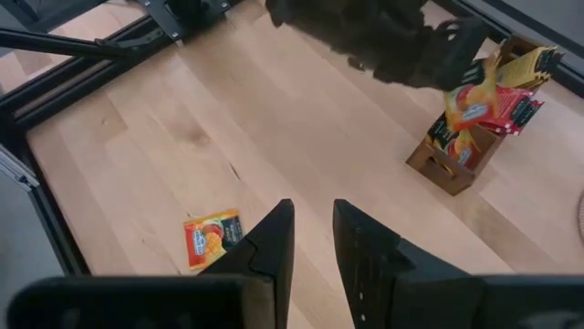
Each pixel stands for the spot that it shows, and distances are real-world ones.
### Any idea how far the point at (562, 93) is from the point at (353, 87)?
0.317 m

### How far does the point at (353, 87) lie from the point of view of this shot?
0.484 m

### Depth check: is the point at (275, 247) in front of the point at (457, 218) from the camera's point of view?
Yes

### The point at (188, 310) from the point at (275, 247), distance?
0.035 m

### Please tell me the depth of the point at (188, 310) as seen from the camera.
0.036 m

### Depth to the point at (562, 93), please.
0.451 m

### Is the camera more than 0.2 m away from the point at (253, 182)?
Yes

